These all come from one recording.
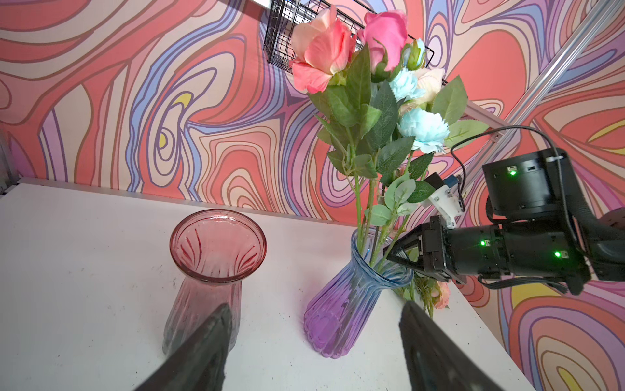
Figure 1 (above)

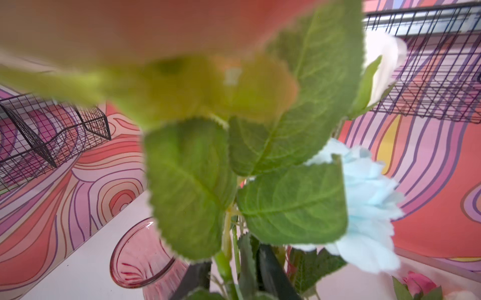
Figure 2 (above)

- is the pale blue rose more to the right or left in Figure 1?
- right
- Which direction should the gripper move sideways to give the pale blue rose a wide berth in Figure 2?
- left
